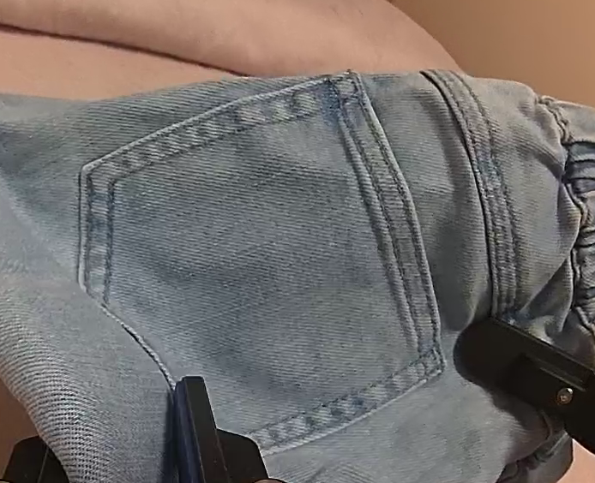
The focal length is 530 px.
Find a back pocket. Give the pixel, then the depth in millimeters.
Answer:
(255,260), 151 millimeters

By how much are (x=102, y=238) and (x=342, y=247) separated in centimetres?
7.0

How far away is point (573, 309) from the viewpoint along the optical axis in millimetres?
184

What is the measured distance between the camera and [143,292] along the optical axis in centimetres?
14.2

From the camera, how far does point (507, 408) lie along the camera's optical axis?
0.579 feet

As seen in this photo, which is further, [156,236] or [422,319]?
[422,319]

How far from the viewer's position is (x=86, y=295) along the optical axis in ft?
0.408

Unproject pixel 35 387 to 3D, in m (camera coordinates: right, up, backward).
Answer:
(-0.049, -0.029, -0.090)

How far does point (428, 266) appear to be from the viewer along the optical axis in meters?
0.165

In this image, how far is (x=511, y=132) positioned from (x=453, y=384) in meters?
0.087

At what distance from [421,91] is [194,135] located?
2.94 inches

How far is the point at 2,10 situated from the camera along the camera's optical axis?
389 millimetres

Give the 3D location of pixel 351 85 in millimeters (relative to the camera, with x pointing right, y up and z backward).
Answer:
(18, 47, -159)

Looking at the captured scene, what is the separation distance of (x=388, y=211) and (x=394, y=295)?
26 mm

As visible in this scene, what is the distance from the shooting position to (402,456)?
15.5cm

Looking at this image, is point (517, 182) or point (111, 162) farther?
point (517, 182)

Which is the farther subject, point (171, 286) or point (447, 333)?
point (447, 333)

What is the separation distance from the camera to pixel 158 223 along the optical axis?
0.477 feet
